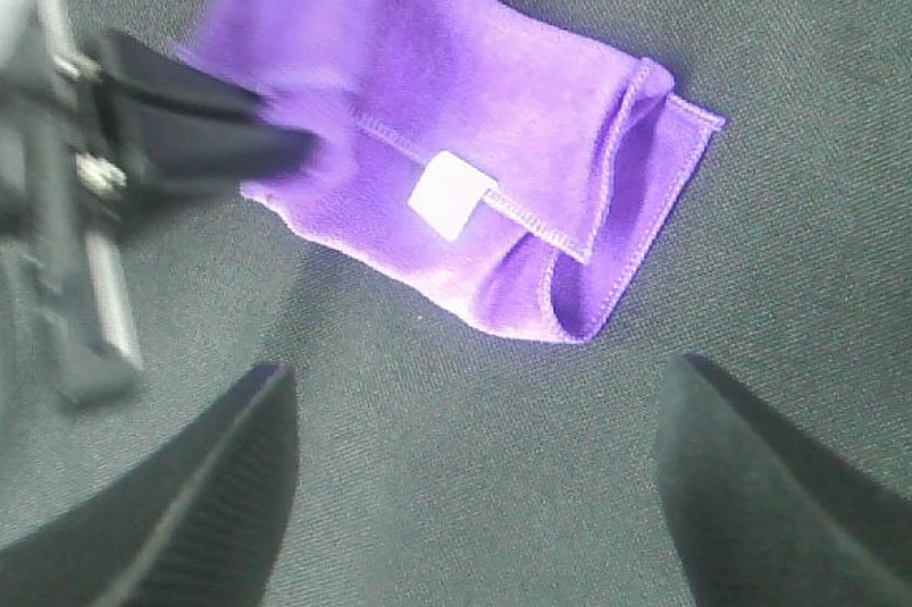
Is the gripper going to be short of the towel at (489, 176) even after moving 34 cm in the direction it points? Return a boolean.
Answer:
false
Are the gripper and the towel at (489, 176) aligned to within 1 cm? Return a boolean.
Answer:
false
